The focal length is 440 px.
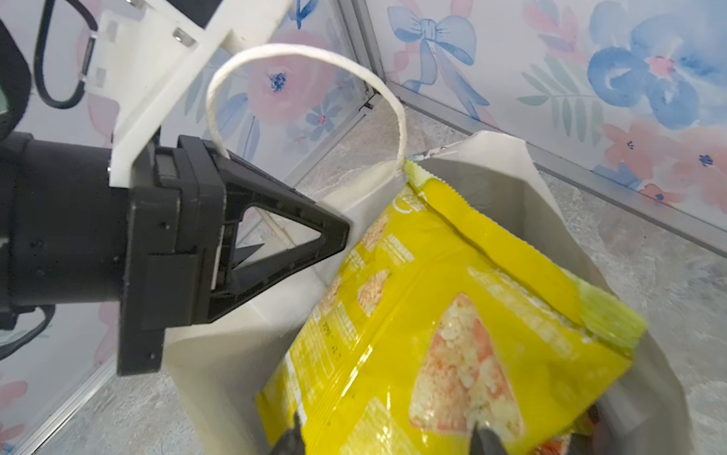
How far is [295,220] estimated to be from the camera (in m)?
0.209

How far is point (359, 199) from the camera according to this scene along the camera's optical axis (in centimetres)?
22.7

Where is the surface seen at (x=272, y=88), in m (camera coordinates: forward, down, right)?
(0.589, -0.177, -0.122)

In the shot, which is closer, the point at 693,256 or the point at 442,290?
the point at 442,290

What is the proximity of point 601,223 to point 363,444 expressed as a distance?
39.3 centimetres

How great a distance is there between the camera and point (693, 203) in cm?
43.1

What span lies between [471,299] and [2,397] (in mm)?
603

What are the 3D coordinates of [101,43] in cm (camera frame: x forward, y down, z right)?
(14.8, -5.8, -8.7)

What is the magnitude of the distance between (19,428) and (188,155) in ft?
1.875

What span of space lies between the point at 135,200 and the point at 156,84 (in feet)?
0.139

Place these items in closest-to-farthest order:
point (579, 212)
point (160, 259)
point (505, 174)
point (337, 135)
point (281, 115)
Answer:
point (160, 259), point (505, 174), point (579, 212), point (281, 115), point (337, 135)

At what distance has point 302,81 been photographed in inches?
24.36

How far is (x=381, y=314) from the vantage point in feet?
0.565

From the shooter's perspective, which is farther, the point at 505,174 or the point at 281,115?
the point at 281,115

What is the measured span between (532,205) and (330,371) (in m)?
0.116

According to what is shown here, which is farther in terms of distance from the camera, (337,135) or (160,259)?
(337,135)

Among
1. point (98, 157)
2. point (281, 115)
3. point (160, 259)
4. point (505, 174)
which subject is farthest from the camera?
point (281, 115)

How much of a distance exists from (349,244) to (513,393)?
0.407 ft

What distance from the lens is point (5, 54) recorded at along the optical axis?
0.424ft

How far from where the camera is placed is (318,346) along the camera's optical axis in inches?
7.68

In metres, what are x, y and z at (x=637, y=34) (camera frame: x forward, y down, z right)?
(0.358, -0.157, 0.239)

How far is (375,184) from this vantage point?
226 millimetres

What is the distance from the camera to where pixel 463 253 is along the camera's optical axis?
160mm
